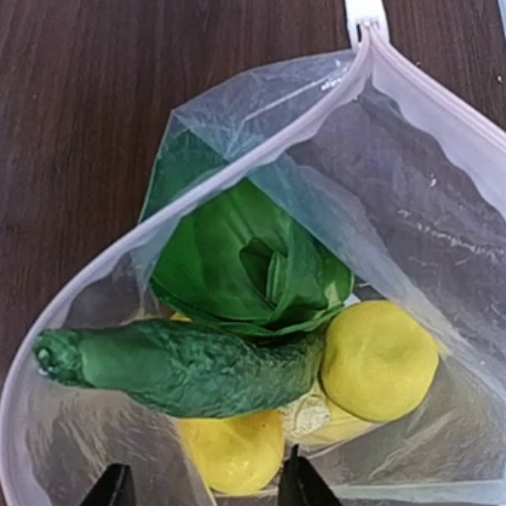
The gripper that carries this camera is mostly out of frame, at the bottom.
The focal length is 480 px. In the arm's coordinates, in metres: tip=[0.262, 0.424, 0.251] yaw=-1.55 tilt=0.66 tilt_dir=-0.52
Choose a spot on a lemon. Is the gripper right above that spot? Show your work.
Lemon: at (238, 451)
Going straight down, the gripper lands at: (76, 352)
Error right in the image ≈ 0.051 m
Error up in the image ≈ -0.030 m
Image right, in the arm's axes = (cos(yaw), sin(yaw)) = (cos(-1.55), sin(-1.55)) = (0.021, -1.000)
Image up, in the arm's axes = (-sin(yaw), cos(yaw)) = (1.000, 0.021)
Move = error right × image right + error up × image up = 0.051 × (0.021, -1.000) + (-0.030) × (1.000, 0.021) = (-0.029, -0.052) m
New position = tip + move = (0.262, 0.424) + (-0.029, -0.052) = (0.233, 0.372) m
Length of the move = √((-0.029)² + (-0.052)²) = 0.060 m
Lined up (within 0.02 m)? 0.060 ≥ 0.02, so no
